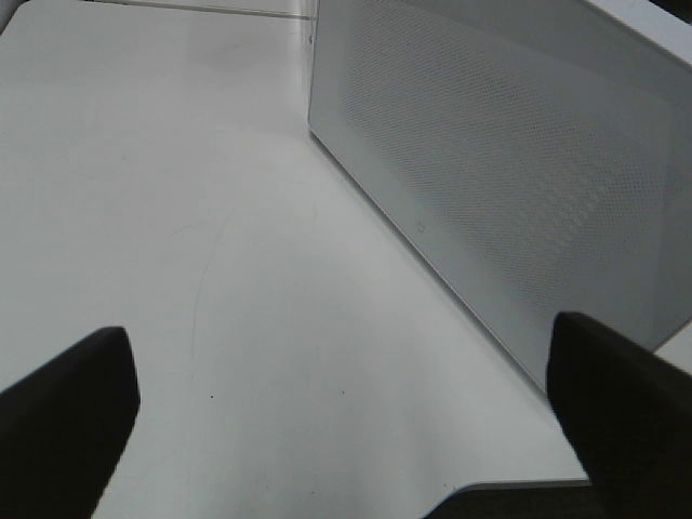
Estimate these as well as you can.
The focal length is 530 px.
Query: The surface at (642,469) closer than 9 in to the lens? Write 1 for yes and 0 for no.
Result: 1
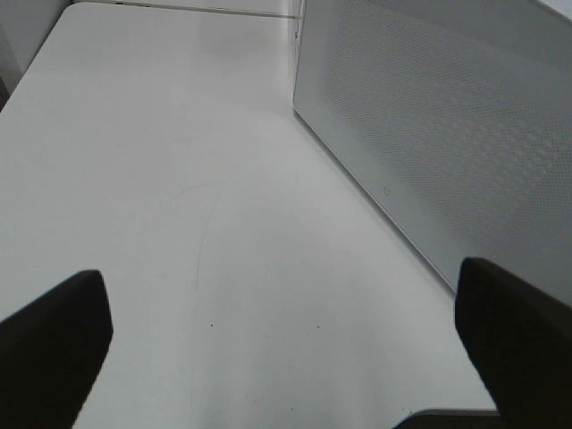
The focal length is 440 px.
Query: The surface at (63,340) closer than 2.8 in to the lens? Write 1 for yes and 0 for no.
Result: 0
